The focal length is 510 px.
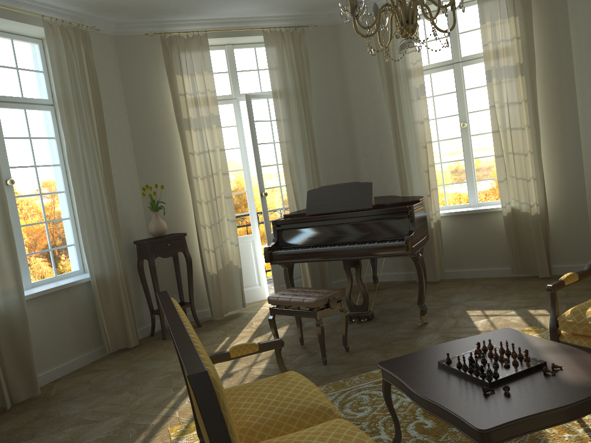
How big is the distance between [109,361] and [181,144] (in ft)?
8.29

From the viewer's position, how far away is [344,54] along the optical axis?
678 centimetres

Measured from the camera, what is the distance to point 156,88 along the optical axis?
610 centimetres

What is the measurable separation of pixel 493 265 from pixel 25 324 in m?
5.14

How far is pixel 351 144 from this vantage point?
6.91 m

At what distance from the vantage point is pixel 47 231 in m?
5.28

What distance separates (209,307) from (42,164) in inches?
97.0

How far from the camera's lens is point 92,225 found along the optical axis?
5234 millimetres

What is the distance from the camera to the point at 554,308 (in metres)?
3.07

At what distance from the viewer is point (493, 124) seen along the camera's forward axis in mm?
5928

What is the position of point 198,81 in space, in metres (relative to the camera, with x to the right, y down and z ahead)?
(-1.15, -1.66, 6.08)

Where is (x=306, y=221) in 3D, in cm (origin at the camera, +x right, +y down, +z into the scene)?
(11, 0, 519)

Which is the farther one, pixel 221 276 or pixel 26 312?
pixel 221 276

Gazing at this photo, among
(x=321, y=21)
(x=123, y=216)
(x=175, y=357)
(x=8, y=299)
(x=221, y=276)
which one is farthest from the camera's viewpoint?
(x=321, y=21)

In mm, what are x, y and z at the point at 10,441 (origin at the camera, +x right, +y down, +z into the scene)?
(-2028, 1565, 3637)

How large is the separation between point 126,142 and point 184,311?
211cm

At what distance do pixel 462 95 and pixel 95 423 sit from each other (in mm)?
5442

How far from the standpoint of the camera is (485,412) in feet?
6.88

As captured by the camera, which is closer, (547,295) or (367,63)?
(547,295)

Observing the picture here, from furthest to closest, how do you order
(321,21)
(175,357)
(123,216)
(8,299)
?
(321,21) → (123,216) → (175,357) → (8,299)

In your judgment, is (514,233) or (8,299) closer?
(8,299)

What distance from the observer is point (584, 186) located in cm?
576

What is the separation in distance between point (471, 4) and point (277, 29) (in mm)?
2414
